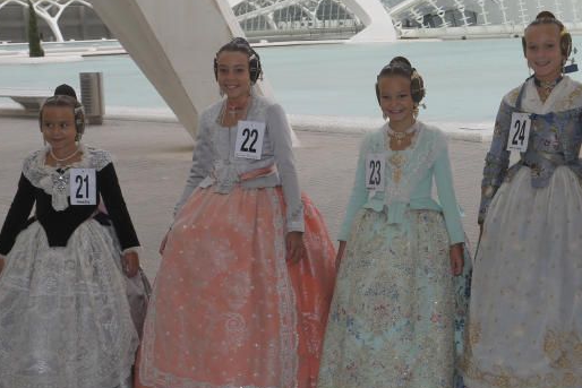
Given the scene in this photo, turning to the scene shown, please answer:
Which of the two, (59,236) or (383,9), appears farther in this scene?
(383,9)

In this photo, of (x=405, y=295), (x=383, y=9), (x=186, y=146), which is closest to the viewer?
(x=405, y=295)

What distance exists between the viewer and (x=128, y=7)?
34.7 ft

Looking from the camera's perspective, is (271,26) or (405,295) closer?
(405,295)

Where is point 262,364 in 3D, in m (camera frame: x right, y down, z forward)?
(-0.10, 0.58, 3.72)

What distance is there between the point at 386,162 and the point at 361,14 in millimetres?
35158

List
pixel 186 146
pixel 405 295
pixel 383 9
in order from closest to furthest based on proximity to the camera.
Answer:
1. pixel 405 295
2. pixel 186 146
3. pixel 383 9

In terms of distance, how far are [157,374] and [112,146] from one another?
9.12 m

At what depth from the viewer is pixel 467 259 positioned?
12.4 feet

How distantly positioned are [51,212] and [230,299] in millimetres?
757

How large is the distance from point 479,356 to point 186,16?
7.48 meters

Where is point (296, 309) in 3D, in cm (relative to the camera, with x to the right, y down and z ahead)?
(2, 40, 379)

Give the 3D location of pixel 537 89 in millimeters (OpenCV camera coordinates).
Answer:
(862, -364, 3705)

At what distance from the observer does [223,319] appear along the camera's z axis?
12.3 ft

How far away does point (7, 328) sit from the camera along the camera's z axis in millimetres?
3888

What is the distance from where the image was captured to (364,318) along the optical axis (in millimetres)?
3630

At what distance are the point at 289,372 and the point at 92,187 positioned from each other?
3.19ft

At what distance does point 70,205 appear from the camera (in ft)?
13.0

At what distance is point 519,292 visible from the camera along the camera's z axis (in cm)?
349

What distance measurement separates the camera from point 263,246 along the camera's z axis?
3.80 meters

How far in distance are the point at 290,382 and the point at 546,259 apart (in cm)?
98

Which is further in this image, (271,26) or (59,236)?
(271,26)

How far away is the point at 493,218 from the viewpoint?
3.65 m
